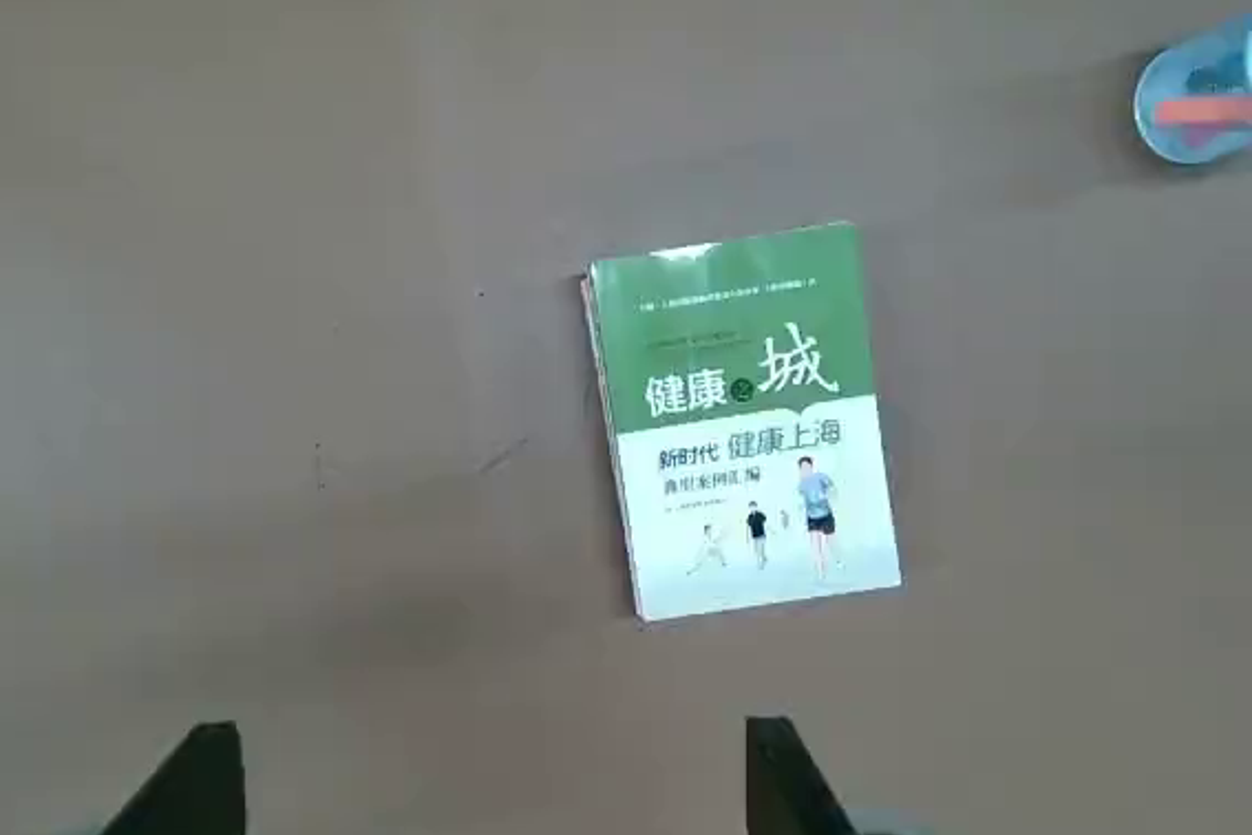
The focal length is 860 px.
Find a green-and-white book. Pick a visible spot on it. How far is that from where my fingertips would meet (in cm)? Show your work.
Where the fingertips would meet: pixel (501, 723), depth ≈ 15.6 cm
Green-and-white book: pixel (745, 420), depth ≈ 55.9 cm
Ahead = object depth − fingertip depth = 55.9 − 15.6 = 40.3 cm
Right of the fingertips ≈ 13.7 cm
Down from the fingertips ≈ -5.6 cm
Total distance = √(ahead² + right² + down²) = √(40.3² + 13.7² + (-5.6)²) = 42.9 cm
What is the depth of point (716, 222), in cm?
59.2
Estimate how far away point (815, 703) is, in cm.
61.4
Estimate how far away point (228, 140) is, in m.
0.588
